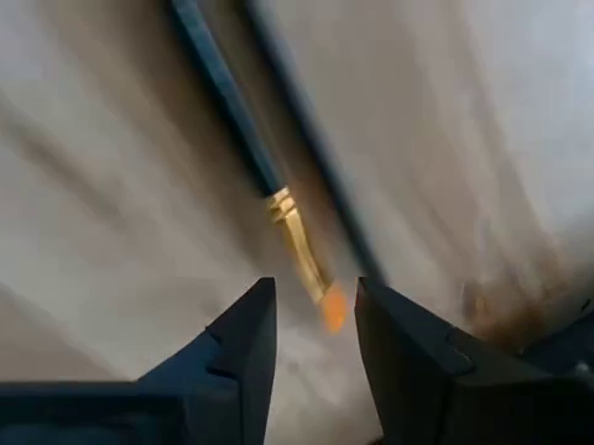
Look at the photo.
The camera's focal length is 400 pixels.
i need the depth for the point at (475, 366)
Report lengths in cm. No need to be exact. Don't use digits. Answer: Six centimetres
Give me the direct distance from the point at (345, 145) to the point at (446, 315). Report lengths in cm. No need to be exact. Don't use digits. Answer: Nine centimetres
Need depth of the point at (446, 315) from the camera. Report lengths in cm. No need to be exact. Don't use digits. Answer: Sixteen centimetres
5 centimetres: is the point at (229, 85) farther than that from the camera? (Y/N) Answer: Y
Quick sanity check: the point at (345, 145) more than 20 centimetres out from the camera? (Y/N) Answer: N
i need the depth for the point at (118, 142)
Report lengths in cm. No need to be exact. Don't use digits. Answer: Ten centimetres
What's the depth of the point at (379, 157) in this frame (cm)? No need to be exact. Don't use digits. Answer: Twelve centimetres
